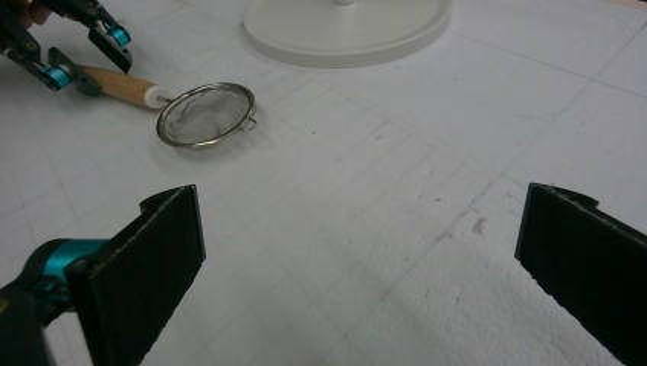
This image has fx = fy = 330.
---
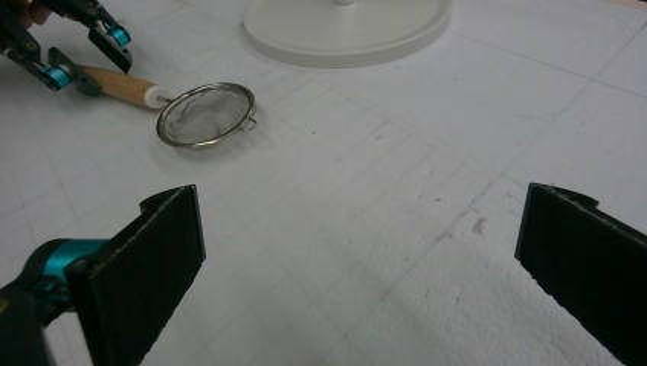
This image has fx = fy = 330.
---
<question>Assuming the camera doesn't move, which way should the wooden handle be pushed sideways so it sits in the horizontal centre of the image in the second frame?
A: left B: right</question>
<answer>B</answer>
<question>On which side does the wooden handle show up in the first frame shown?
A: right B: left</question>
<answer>B</answer>
